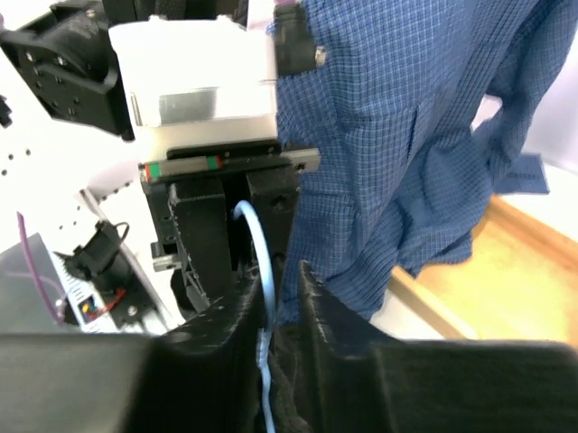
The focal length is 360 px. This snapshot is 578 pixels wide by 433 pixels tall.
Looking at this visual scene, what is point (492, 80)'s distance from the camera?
1.748 ft

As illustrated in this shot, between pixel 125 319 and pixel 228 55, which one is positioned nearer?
pixel 228 55

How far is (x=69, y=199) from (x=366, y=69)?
41.9 centimetres

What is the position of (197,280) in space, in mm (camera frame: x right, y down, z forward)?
(-43, 28, 165)

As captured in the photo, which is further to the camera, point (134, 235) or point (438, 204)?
point (134, 235)

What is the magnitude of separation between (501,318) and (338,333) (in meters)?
0.530

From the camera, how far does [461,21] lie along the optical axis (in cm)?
35.1

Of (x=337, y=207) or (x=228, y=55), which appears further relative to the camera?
(x=337, y=207)

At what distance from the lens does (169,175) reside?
5.42 inches

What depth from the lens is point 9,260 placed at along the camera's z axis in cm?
71.0

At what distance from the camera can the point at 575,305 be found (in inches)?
19.68

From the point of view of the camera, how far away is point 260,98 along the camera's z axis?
116 millimetres

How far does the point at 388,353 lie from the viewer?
3.3 centimetres

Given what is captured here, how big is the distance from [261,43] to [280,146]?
0.166ft

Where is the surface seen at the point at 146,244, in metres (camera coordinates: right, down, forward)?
(-0.279, 0.048, 0.693)

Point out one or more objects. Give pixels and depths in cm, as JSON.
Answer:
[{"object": "blue checked shirt", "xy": [397, 135], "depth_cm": 38.8}]

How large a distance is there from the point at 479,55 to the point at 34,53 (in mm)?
471

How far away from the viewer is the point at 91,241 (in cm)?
52.4
